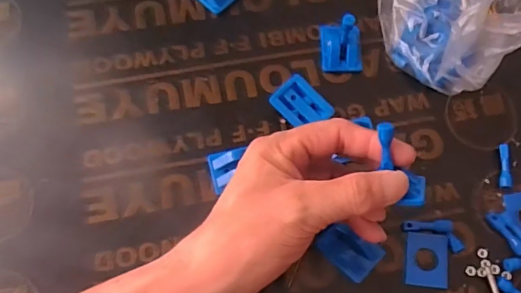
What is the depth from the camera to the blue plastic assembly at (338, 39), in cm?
39.8
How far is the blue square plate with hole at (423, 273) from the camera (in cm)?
36.7
